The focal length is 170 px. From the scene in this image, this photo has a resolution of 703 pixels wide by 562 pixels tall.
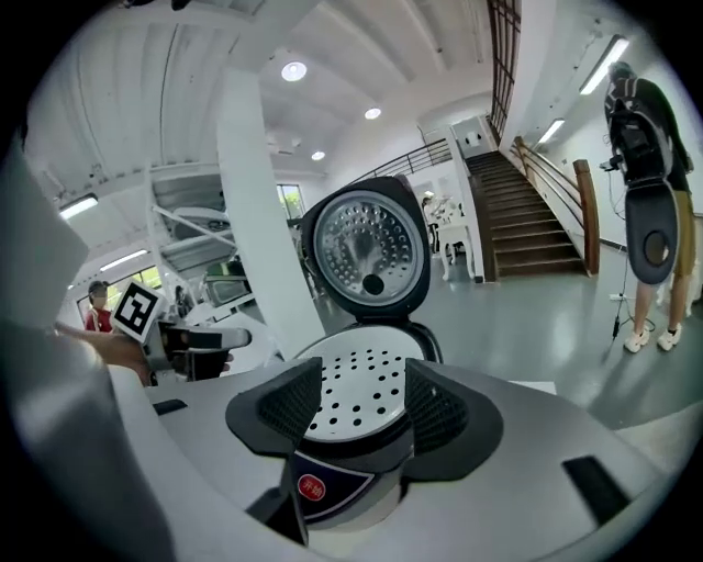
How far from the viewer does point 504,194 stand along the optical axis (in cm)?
240.5

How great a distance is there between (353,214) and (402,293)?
0.174 meters

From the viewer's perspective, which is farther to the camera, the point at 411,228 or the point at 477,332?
the point at 477,332

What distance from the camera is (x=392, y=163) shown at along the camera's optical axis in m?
5.068

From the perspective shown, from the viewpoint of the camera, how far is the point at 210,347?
152 mm

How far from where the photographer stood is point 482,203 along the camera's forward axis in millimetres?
1534

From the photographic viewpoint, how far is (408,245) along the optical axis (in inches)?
10.61

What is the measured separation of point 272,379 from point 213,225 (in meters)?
1.183

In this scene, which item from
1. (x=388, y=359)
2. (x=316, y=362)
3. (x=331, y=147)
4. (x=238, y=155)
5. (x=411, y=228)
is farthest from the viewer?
(x=331, y=147)

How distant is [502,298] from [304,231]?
1.991 metres

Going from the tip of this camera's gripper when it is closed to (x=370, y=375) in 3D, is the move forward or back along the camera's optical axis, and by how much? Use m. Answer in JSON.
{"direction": "forward", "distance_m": 0.147}

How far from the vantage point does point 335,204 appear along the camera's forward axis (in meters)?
0.291

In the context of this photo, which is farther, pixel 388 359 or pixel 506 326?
pixel 506 326

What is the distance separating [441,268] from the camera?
2891 millimetres

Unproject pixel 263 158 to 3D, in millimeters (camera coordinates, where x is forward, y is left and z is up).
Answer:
(736, 544, 685)

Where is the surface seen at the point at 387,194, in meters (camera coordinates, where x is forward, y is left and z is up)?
(0.239, -0.043, 0.131)

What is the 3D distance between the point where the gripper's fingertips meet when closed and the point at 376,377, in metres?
0.181

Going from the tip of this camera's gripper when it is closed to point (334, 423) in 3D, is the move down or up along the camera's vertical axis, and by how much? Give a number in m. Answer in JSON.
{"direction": "down", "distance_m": 0.146}

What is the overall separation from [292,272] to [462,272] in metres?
2.495

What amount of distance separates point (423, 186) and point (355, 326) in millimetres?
5823

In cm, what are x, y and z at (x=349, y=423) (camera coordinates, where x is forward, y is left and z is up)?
(17.7, 1.2, -18.9)

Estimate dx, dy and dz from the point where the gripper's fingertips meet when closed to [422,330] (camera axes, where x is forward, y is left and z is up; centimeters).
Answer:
(18.3, -12.4, -4.3)

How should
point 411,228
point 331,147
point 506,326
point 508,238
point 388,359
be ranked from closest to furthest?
point 411,228 → point 388,359 → point 506,326 → point 508,238 → point 331,147

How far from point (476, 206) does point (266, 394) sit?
224.0cm

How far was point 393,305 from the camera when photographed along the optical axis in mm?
322

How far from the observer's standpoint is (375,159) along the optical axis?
5.243 metres

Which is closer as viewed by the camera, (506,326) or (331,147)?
(506,326)
